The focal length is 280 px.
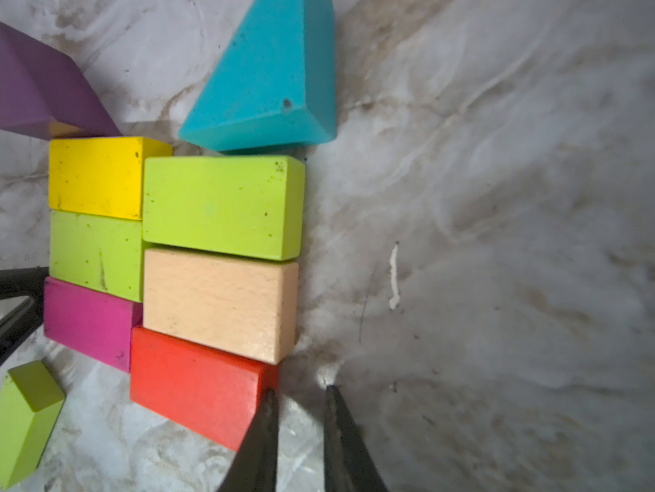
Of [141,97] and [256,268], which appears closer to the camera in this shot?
[256,268]

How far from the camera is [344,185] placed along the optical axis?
0.093m

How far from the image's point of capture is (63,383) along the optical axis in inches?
5.66

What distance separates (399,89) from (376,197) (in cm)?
3.1

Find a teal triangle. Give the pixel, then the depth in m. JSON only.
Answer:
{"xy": [271, 79], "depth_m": 0.067}

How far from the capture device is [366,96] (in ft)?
0.294

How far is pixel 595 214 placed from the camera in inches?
2.98

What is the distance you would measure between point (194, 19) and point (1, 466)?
238 mm

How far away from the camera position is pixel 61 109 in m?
0.100

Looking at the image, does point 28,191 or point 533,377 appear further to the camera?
point 28,191

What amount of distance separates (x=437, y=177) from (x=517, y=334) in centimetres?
4.5

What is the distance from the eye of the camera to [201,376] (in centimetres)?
9.5

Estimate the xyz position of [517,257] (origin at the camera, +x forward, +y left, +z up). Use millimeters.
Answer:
(81, -50, -3)

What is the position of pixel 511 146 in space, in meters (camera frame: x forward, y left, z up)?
(0.080, -0.048, 0.025)

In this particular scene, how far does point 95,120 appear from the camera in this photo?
4.42 inches

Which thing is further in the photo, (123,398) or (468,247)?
(123,398)

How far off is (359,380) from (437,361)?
0.025 m

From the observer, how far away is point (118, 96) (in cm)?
12.1
